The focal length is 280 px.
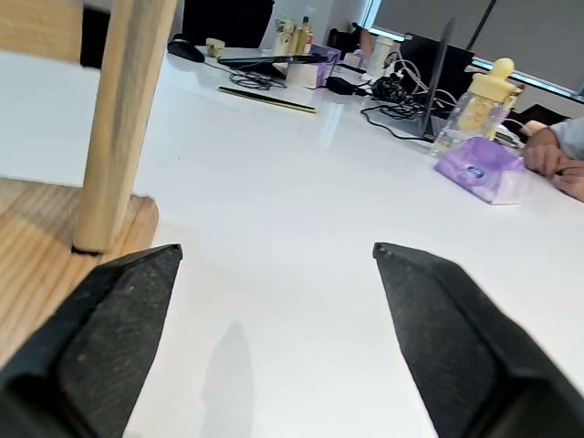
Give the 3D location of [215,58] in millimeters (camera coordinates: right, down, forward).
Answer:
(-184, -445, 705)

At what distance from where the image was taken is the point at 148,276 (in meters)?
0.08

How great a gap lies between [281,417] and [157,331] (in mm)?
78

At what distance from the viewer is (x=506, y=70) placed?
18.13 inches

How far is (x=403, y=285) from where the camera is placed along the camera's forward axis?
81mm

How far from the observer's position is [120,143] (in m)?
0.12

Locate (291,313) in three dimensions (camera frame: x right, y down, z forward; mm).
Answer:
(2, 49, 173)

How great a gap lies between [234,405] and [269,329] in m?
0.04

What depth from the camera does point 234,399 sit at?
128 mm

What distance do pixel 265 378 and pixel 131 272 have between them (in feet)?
0.32

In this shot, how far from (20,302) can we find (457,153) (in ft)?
1.74

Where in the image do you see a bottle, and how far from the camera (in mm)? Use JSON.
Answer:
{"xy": [474, 101], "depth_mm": 496}

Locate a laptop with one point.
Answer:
[438, 66]

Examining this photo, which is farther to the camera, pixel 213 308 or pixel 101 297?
pixel 213 308

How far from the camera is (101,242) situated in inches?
5.81

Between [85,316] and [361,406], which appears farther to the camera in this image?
[361,406]

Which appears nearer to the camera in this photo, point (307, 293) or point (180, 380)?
point (180, 380)

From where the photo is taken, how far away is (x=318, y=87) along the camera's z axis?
757mm

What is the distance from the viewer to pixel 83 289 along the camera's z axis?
0.202 feet
